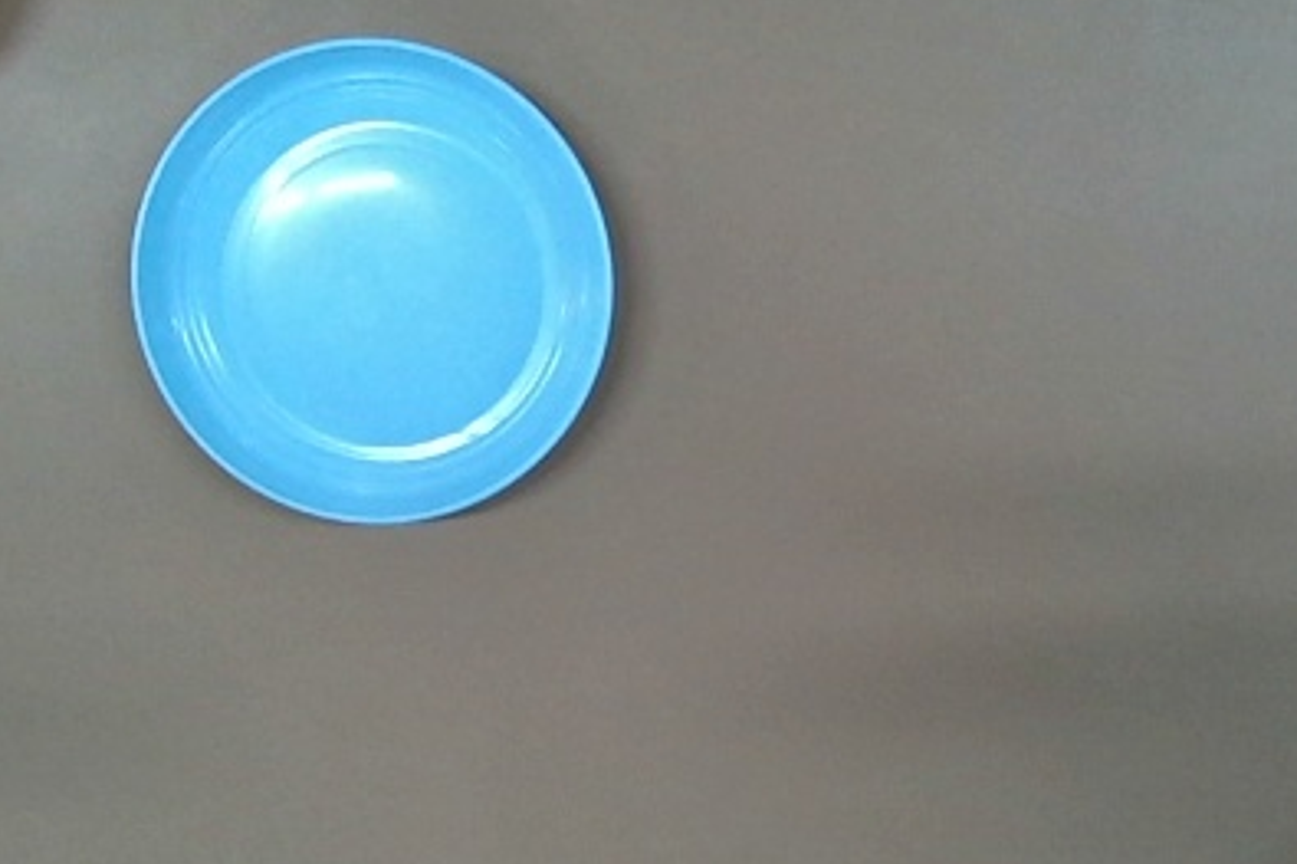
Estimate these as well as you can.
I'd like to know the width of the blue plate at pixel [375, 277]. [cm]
20.2 centimetres
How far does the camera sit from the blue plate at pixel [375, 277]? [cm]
54.1 centimetres
